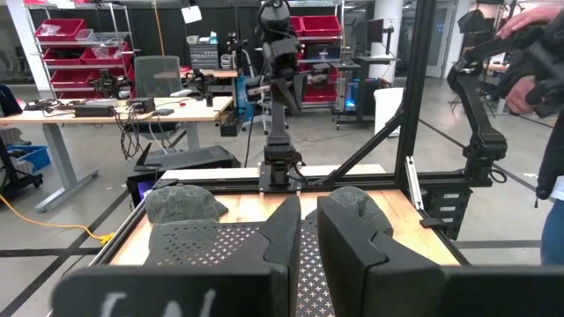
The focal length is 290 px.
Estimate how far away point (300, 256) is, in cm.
59.7
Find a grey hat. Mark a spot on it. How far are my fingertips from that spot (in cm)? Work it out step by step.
Where the fingertips would meet: pixel (310, 211), depth ~ 11.0 cm
Grey hat: pixel (181, 202), depth ~ 67.5 cm
Ahead = object depth - fingertip depth = 67.5 - 11.0 = 56.5 cm
Right of the fingertips ~ -25.5 cm
Down from the fingertips ~ 7.9 cm
Distance = sqrt(ahead**2 + right**2 + down**2) = sqrt(56.5**2 + (-25.5)**2 + 7.9**2) = 62.5 cm
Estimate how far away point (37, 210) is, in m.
2.310
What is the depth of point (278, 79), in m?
0.577
